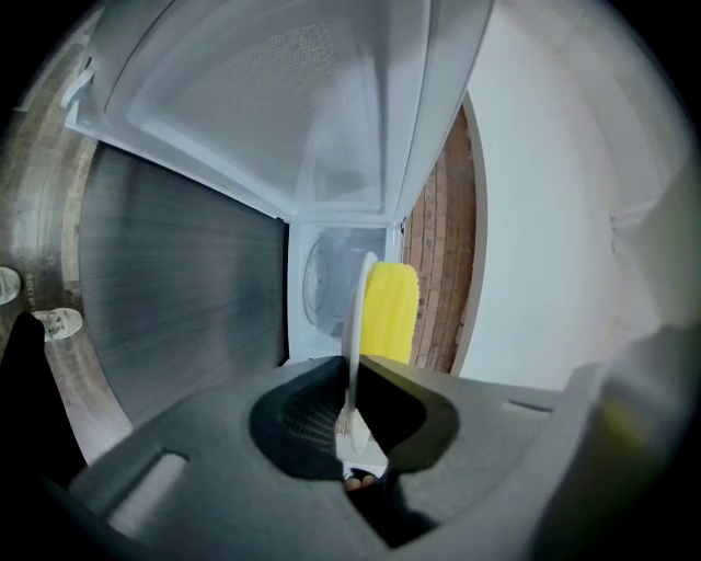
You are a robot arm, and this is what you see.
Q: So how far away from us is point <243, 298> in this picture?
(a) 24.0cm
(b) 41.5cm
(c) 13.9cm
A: a
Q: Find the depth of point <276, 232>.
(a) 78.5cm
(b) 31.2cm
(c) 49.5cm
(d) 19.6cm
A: b
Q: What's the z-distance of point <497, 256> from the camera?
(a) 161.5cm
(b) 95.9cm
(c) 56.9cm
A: c
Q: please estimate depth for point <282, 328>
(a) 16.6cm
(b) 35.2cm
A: b
